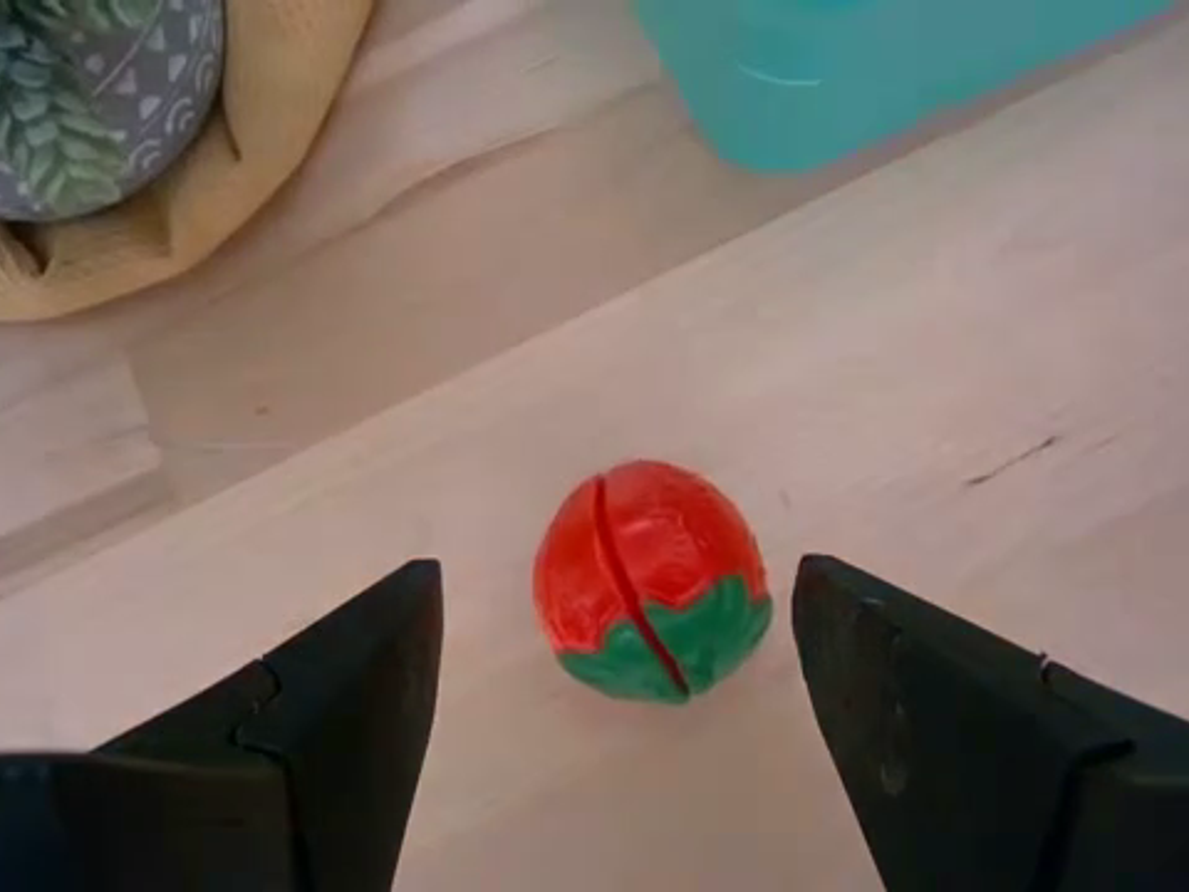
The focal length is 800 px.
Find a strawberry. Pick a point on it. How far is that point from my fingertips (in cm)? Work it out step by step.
Where the fingertips would meet: at (602, 594), depth ≈ 11.0 cm
Strawberry: at (650, 578), depth ≈ 14.3 cm
Forward = object depth − fingertip depth = 14.3 − 11.0 = 3.3 cm
Right of the fingertips ≈ 1.2 cm
Down from the fingertips ≈ 0.3 cm
Straight-line distance = √(forward² + right² + down²) = √(3.3² + 1.2² + 0.3²) = 3.5 cm
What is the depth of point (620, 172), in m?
0.200
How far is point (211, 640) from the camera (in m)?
0.190
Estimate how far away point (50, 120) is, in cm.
13.1
